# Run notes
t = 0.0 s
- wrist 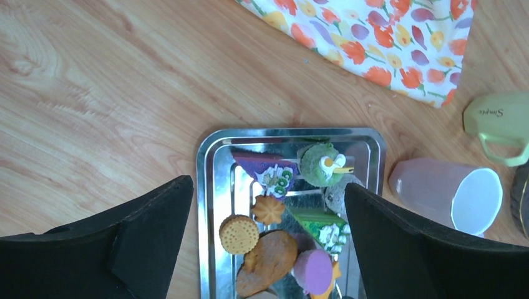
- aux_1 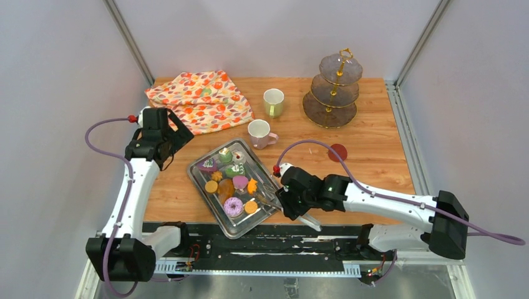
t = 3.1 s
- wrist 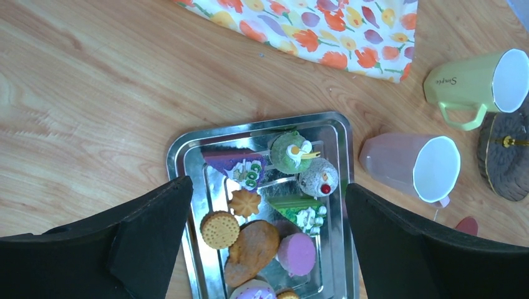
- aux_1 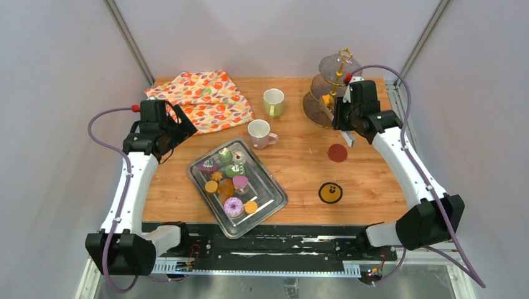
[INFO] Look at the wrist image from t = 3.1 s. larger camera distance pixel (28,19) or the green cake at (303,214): The green cake at (303,214)
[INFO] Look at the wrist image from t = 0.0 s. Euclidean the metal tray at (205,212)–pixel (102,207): 11.0 cm
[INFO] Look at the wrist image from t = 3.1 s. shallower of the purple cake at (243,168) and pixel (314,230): The purple cake at (243,168)
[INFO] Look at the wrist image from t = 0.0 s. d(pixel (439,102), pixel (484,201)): 14.6 cm
